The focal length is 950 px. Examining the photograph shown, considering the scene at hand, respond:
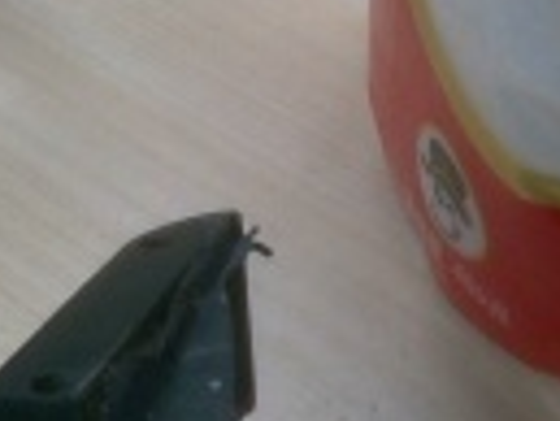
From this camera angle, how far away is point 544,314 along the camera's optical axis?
13.3 centimetres

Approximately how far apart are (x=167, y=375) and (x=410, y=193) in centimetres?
8.9

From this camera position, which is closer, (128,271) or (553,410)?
(128,271)

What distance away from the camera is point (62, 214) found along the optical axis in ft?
0.66

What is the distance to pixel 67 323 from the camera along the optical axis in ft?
0.26

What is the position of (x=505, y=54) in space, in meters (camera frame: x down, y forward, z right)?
(-0.019, 0.111, 0.027)

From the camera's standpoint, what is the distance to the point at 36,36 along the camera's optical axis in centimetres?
23.6

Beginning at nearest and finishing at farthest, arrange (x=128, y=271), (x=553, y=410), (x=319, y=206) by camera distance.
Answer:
(x=128, y=271), (x=553, y=410), (x=319, y=206)

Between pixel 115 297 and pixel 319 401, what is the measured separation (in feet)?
0.30

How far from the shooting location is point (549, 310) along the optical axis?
13.1cm

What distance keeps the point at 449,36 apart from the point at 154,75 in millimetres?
109

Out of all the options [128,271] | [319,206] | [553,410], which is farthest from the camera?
[319,206]

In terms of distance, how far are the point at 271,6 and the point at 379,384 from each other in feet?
0.35

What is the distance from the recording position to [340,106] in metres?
0.21

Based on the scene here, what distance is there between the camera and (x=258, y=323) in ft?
0.58

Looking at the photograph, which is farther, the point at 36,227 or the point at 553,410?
the point at 36,227

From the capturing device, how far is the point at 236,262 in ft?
0.31

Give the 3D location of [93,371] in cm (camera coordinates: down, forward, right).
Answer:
(1.1, 7.1, -1.3)

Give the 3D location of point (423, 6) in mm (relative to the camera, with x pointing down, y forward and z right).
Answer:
(-30, 135, 21)

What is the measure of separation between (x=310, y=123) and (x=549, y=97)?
0.349 ft

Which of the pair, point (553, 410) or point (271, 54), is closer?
point (553, 410)

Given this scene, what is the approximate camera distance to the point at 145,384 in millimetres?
75

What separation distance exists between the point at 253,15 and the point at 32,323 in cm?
9.1
